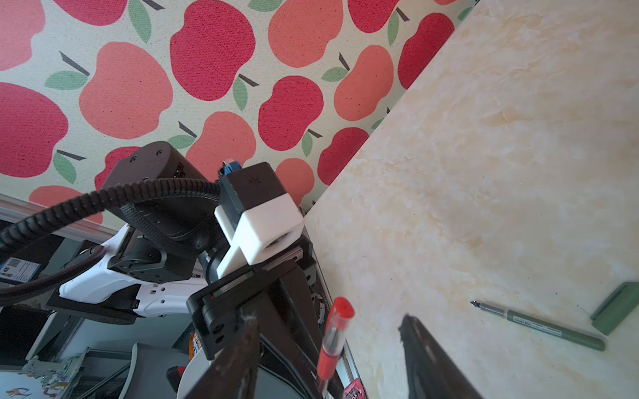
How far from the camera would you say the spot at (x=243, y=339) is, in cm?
~8.3 cm
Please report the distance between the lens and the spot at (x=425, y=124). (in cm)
~53.0 cm
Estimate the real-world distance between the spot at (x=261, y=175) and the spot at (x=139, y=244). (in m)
~0.191 m
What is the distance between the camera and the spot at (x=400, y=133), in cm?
~57.7 cm
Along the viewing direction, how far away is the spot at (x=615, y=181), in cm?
~28.1 cm
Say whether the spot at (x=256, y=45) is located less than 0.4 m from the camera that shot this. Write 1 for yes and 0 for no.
0
